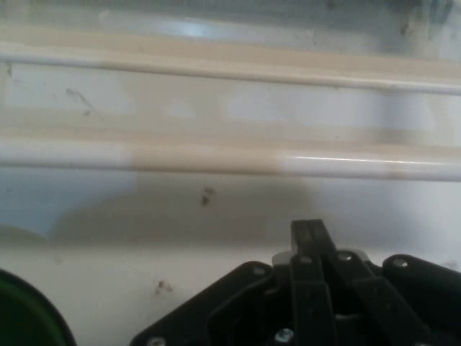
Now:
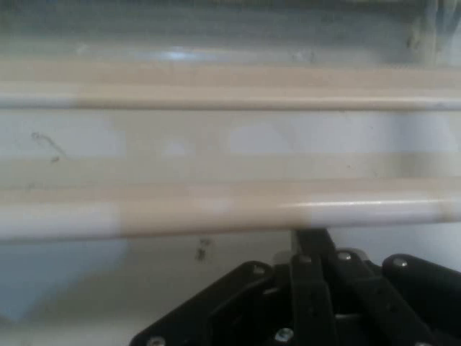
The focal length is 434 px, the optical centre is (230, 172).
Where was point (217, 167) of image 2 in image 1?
[224, 130]
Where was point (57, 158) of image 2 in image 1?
[88, 112]
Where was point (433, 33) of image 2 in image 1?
[427, 23]
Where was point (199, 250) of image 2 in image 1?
[204, 197]
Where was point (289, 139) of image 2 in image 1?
[288, 110]
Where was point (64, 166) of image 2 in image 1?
[93, 119]
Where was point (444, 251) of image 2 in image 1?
[412, 213]
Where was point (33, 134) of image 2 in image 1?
[67, 90]
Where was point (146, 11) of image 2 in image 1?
out of view
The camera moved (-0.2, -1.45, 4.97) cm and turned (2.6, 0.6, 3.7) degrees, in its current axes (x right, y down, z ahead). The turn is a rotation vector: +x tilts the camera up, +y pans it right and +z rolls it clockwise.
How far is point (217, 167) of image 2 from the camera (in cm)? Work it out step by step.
Match in image 1: (224, 130)
Lens distortion: small
Without the rotation = (224, 130) rotated by (-2.6, -0.6, -3.7) degrees = (217, 150)
Shift in y = 150 - 167 = -17 px
Pixels from centre = 150 - 172 = -22 px
Depth = (focal length * move down - pixels from centre * move ahead) / shift = (434 * (-1.45) - (-22) * 4.97) / (-17) = (-629.3 - (-109.34)) / (-17) = -519.96 / (-17) = 30.6 cm
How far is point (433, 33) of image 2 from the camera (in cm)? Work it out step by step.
Match in image 1: (427, 23)
Lens distortion: small
Without the rotation = (427, 23) rotated by (-2.6, -0.6, -3.7) degrees = (409, 33)
Shift in x = 409 - 433 = -24 px
Pixels from centre = 409 - 230 = 179 px
Depth = (focal length * move right - pixels from centre * move ahead) / shift = (434 * (-0.2) - 179 * 4.97) / (-24) = (-86.8 - 889.63) / (-24) = -976.43 / (-24) = 40.7 cm
